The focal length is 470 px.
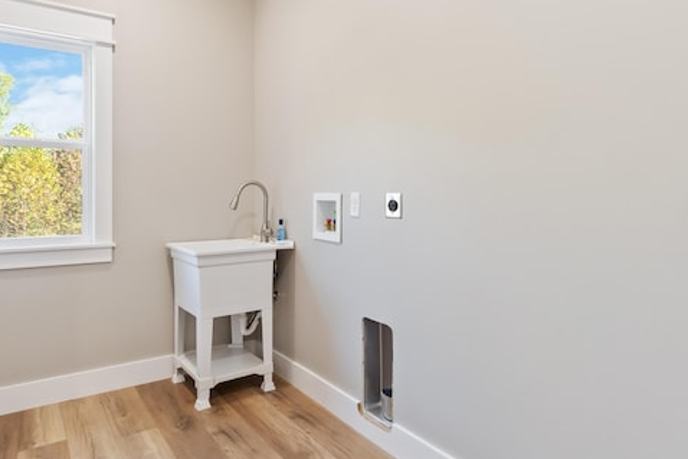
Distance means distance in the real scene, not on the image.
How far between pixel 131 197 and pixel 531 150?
2314mm

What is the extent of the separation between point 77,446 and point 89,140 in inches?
63.3

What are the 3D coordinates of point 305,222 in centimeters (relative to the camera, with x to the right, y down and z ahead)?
(-22, -4, 272)

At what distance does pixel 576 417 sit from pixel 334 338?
134 cm

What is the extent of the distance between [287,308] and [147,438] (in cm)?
100

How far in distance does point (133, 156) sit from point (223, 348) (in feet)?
4.34

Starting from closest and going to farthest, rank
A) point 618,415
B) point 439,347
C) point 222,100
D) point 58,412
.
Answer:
1. point 618,415
2. point 439,347
3. point 58,412
4. point 222,100

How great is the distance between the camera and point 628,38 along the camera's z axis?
3.96 feet

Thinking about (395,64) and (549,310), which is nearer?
(549,310)

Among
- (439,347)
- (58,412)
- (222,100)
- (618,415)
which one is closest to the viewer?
(618,415)

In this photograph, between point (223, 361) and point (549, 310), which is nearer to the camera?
point (549, 310)

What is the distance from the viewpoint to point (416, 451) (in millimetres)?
1944

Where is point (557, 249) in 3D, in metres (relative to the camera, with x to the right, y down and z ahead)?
(0.65, 0.06, 1.40)

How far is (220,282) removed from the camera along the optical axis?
257cm

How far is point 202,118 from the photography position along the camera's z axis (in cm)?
305

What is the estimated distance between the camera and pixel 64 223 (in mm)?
2715

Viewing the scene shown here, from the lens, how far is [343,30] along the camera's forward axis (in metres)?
2.33

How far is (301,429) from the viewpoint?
7.59 ft

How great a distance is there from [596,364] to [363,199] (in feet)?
4.05

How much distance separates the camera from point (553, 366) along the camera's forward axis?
1.43 meters

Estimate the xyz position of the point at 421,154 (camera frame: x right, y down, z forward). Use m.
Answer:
(0.32, -0.31, 1.89)

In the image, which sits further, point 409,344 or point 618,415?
point 409,344

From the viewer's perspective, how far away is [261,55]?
123 inches
